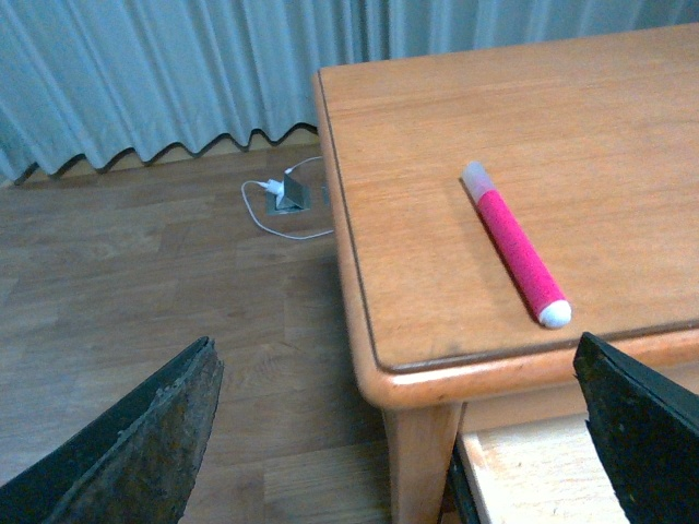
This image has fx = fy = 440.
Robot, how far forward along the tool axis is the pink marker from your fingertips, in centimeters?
13.6
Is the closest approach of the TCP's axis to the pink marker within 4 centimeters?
no
